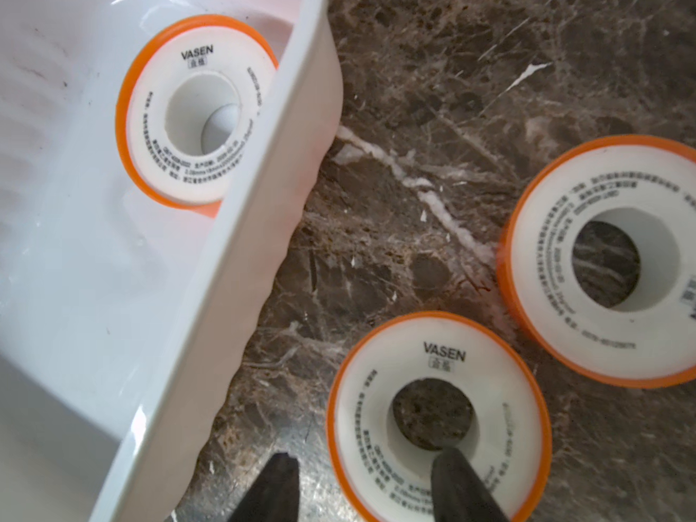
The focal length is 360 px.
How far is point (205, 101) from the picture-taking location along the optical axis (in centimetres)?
15.7

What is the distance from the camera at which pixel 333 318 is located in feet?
0.494

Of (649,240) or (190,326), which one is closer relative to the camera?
(190,326)

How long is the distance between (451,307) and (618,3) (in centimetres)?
12.8

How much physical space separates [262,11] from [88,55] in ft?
0.310

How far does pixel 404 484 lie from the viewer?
0.385 feet

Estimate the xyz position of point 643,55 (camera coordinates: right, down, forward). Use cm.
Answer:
(11.3, -7.3, 13.1)

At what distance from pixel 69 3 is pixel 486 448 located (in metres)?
0.250

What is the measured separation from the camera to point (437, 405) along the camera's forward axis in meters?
0.138

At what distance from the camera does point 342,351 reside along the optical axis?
149mm

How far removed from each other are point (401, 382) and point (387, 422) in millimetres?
15

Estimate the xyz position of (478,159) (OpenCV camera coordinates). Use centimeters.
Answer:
(5.3, -3.8, 14.2)

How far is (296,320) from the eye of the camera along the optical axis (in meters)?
0.154

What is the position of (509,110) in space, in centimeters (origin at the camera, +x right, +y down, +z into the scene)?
(6.5, -5.6, 14.0)

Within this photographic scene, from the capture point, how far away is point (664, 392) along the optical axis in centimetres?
12.0

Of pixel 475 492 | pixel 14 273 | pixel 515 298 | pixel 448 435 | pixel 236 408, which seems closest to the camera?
pixel 475 492

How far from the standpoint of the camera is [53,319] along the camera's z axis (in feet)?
0.590

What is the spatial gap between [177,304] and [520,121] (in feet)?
0.536

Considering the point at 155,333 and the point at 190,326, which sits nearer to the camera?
the point at 190,326

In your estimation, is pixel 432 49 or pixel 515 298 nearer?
pixel 515 298

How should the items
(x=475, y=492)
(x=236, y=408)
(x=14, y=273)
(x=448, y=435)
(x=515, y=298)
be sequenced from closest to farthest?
(x=475, y=492) < (x=515, y=298) < (x=448, y=435) < (x=236, y=408) < (x=14, y=273)

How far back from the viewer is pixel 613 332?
0.105 metres

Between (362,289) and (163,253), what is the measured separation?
0.309 feet
